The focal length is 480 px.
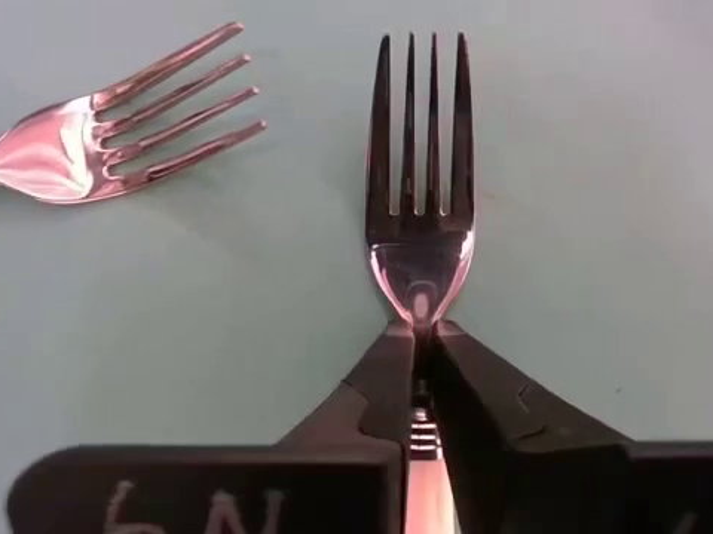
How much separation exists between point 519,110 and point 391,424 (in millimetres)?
77

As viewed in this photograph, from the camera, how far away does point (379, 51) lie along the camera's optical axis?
0.351 feet

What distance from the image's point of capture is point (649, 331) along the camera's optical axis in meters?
0.10

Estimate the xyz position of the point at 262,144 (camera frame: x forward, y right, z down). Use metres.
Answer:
(0.110, -0.021, -0.028)

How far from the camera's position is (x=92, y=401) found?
116 millimetres

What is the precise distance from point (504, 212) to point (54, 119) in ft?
0.34

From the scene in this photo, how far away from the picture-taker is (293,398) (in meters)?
0.11

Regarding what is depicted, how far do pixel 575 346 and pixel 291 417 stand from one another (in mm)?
66

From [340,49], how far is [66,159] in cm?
6.6

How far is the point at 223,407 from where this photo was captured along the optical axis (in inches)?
4.46

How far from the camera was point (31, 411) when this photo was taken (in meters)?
0.12

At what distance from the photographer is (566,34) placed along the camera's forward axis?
0.10 metres

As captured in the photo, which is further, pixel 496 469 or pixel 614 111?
pixel 614 111

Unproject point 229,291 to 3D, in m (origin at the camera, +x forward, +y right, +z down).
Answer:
(0.112, -0.029, 0.006)

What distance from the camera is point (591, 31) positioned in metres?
0.10

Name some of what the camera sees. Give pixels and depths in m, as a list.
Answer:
- white-handled fork (421, 223): 0.105 m

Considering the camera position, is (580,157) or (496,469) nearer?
(496,469)
